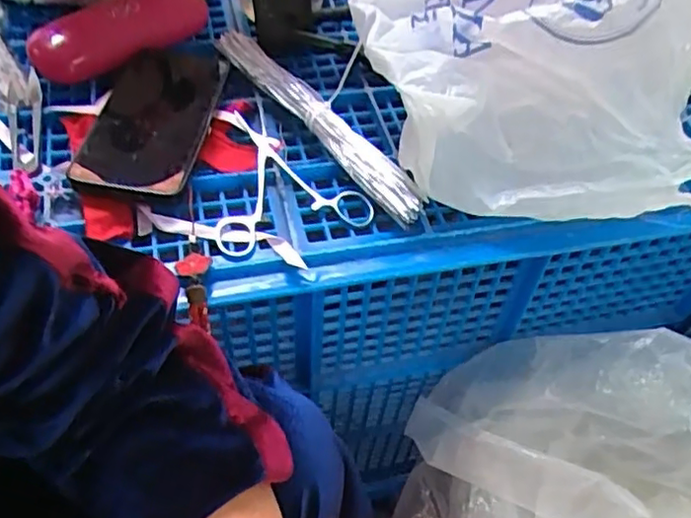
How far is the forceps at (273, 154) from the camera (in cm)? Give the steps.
Endpoints: (216, 224), (372, 223)
Real span ≈ 11.4 cm
Apparent span = √((372 − 216)² + (224 − 223)²) = 156 px
Focal length ≈ 630 px
Depth = focal length × real span / apparent span = 630 × 11.4 / 156 = 46.0 cm
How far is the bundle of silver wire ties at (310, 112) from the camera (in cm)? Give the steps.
Endpoints: (221, 35), (420, 214)
Real span ≈ 20.8 cm
Apparent span = √((420 − 221)² + (214 − 35)²) = 268 px
Depth = focal length × real span / apparent span = 630 × 20.8 / 268 = 48.9 cm
